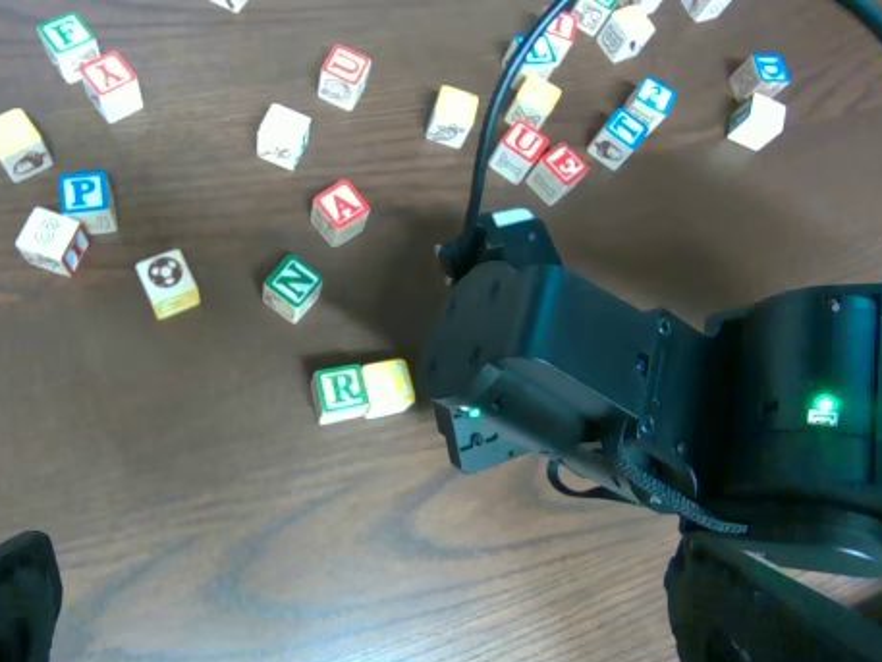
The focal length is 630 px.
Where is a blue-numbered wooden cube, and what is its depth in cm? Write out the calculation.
Position in the image: (85, 186)
Edge pixels: (88, 170), (88, 230)
Size in the image = 230 - 170 = 60 px
Actual size: about 3.8 cm
Depth = focal length * actual size / size in the image = 630 * 3.8 / 60 = 39.9 cm
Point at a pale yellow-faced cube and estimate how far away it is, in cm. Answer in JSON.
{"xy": [454, 114], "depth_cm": 47.3}
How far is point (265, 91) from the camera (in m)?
0.486
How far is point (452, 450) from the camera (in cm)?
34.0
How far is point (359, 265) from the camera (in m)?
0.457
